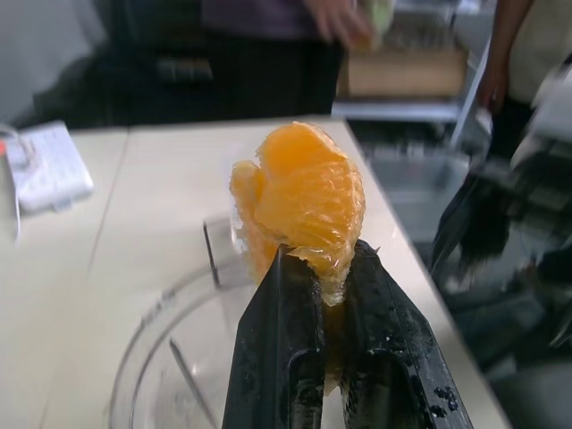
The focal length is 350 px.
Distance of the glossy orange segment at pixel (301, 197) from the lens?
0.077 m.
Distance of the point at (478, 185) from the lens?
0.198 m.
Distance of the point at (364, 346) from the lens?
0.061 m.
Distance of the point at (308, 189) from the lens?
0.077 m.
Distance of the point at (463, 365) from the lens?
0.317 m.
Distance of the point at (287, 190) from the lens?
0.080 m.
i need the depth for the point at (305, 76)
0.851 m.
